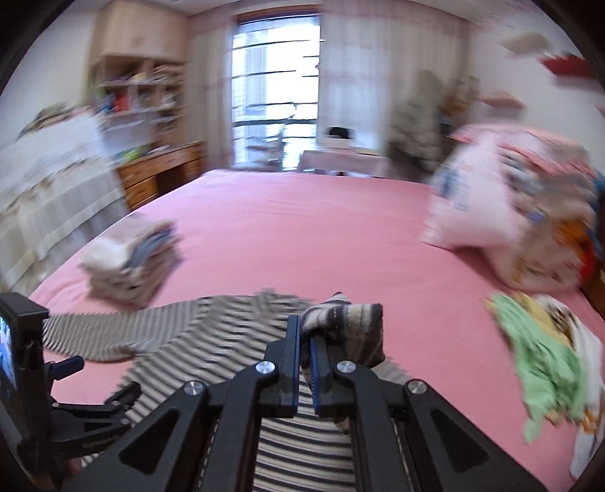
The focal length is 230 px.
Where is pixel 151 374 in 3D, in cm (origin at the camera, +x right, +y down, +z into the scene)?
(-26.2, 19.6, 30.0)

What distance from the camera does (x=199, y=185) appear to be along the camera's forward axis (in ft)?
3.972

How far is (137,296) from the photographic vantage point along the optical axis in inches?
17.14

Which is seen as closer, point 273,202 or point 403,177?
point 273,202

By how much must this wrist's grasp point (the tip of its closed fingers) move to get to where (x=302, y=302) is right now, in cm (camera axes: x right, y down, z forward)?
(-0.4, 5.0, 35.0)

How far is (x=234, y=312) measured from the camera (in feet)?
1.477

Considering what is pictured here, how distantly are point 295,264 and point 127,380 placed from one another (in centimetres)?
48.1

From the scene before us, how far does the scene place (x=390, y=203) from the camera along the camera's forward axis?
1.022 m

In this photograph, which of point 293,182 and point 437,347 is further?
point 293,182

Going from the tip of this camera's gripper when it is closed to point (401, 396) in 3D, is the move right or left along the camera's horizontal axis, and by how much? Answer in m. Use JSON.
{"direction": "right", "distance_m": 0.032}

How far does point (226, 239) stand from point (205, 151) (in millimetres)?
2040

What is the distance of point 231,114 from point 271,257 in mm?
2199

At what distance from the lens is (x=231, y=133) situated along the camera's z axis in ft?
7.047

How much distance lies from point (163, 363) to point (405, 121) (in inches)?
85.64

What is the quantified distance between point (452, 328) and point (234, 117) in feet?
8.837

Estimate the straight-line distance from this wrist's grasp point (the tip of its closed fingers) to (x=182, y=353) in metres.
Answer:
0.339

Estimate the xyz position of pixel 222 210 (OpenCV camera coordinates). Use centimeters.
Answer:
(-33.1, -20.4, 89.2)

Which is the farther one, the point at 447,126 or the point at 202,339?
the point at 447,126

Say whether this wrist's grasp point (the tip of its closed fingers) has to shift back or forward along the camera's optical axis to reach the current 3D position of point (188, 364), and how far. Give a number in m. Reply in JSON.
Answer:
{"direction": "forward", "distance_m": 0.208}

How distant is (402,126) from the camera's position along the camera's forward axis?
5.331ft

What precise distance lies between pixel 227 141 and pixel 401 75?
1.923 m

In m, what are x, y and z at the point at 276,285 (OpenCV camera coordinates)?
(-0.062, 0.057, 0.537)

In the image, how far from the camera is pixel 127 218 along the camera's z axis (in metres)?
0.551

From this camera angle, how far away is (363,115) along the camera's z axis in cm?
188.1

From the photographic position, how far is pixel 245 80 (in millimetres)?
1947

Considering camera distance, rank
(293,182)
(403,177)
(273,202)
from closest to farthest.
(273,202) → (293,182) → (403,177)

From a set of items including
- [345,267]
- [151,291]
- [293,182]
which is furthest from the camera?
[293,182]
